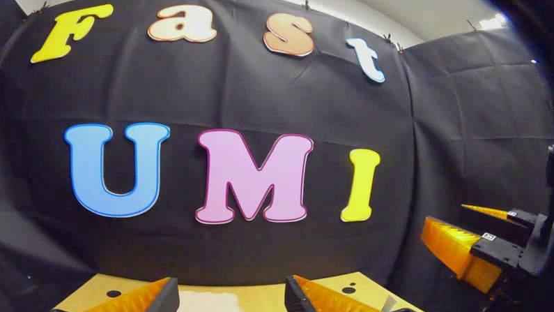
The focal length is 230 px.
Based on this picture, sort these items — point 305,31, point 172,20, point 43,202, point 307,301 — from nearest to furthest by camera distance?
point 307,301, point 43,202, point 172,20, point 305,31

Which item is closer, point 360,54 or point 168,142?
point 168,142

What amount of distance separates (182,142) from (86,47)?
573 millimetres

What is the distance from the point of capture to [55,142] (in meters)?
0.429

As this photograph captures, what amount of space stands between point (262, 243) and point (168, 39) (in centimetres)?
86.0

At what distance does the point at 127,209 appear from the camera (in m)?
0.517

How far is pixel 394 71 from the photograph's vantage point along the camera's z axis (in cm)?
96.0

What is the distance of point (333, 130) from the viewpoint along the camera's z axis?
76.3cm

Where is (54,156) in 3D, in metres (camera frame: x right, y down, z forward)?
(-0.669, -0.024, 0.426)

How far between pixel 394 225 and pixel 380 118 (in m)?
0.512

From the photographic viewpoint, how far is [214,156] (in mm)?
622

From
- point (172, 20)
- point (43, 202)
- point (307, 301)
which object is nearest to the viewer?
point (307, 301)

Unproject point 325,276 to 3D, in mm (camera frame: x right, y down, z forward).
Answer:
(221, 531, 759)

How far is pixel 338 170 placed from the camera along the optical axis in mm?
752

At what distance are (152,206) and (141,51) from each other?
0.587 metres

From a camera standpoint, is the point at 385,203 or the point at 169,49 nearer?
the point at 169,49

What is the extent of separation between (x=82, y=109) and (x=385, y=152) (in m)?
1.102

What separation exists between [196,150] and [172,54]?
0.387 m

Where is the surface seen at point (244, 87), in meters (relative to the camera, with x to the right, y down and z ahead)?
(-0.094, -0.250, 0.681)

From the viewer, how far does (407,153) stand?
2.911 ft

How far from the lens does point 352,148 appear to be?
0.782 m

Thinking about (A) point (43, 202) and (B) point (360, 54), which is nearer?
(A) point (43, 202)

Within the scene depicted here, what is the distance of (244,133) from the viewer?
664 millimetres
